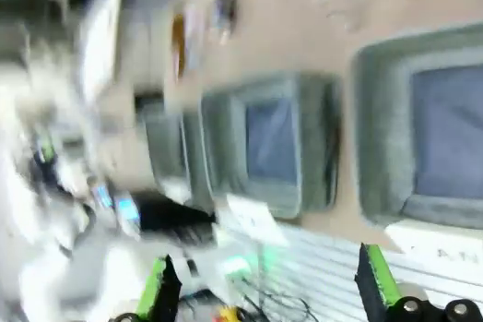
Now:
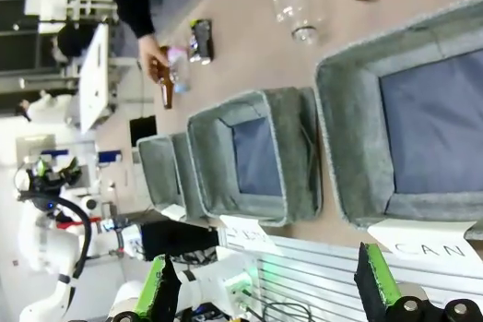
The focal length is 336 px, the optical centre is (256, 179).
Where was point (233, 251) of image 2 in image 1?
[234, 239]
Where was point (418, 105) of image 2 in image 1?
[446, 107]
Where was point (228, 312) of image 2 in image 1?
[224, 300]
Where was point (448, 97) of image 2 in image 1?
[478, 103]
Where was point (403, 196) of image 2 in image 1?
[422, 197]
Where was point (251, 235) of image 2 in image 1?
[258, 223]
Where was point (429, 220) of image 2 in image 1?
[447, 224]
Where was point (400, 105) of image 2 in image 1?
[428, 105]
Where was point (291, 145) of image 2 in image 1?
[312, 133]
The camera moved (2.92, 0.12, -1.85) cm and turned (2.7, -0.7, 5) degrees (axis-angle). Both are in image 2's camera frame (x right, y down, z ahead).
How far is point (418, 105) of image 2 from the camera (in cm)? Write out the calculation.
Same point in image 1: (446, 107)
Lens distortion: too large to triangulate
Depth ≈ 39.5 cm
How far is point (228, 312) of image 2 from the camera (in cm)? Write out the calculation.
Same point in image 1: (224, 300)
Lens distortion: too large to triangulate
Depth ≈ 102.9 cm
